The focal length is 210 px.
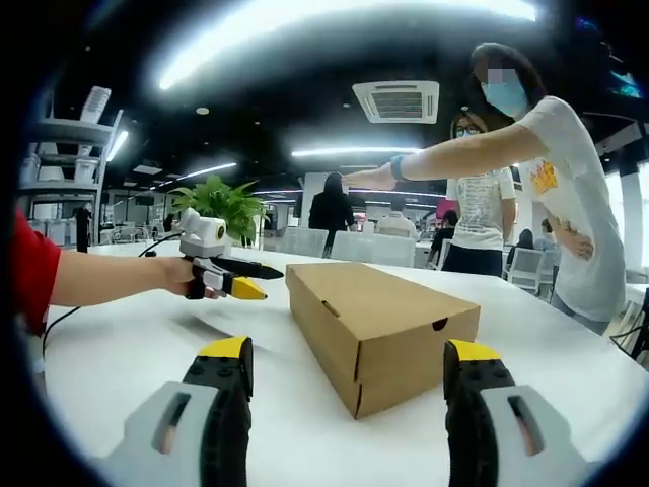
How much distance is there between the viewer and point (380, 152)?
384.5cm

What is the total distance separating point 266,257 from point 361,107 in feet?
8.000

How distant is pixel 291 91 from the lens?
2.049m

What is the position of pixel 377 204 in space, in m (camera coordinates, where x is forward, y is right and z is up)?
(4.866, 0.915, 1.000)

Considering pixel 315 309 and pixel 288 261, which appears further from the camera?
pixel 288 261

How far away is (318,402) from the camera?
0.165 meters

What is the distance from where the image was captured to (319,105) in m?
2.364

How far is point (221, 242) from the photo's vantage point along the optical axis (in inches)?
12.09

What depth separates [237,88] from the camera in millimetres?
1849

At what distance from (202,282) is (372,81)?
2.334 metres

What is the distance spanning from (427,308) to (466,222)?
3.376ft

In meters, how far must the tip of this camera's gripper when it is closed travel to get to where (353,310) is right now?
0.053

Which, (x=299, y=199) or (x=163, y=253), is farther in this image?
(x=299, y=199)

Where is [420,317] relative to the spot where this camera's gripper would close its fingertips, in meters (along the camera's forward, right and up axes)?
(0.041, 0.059, -0.005)

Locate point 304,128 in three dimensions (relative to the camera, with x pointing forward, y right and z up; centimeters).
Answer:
(297.5, -53.4, 188.1)

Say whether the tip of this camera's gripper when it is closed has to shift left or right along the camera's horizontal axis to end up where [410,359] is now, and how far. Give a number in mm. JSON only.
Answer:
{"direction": "right", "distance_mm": 48}

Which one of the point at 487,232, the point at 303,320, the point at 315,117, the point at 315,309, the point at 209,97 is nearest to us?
the point at 315,309

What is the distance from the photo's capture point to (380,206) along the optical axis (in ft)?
15.925

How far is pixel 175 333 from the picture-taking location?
0.229 metres

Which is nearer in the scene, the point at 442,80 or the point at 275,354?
the point at 275,354

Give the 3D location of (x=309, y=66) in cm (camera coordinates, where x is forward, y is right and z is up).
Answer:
(160.9, -29.9, 187.9)

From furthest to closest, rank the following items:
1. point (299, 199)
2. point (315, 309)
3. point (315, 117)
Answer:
point (299, 199)
point (315, 117)
point (315, 309)

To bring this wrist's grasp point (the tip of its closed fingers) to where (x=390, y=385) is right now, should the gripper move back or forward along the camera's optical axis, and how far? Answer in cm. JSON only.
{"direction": "forward", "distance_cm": 2.2}

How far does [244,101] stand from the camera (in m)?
2.143

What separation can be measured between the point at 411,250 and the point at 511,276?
2.042 m

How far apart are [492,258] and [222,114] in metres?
3.499

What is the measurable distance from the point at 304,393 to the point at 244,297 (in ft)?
0.480
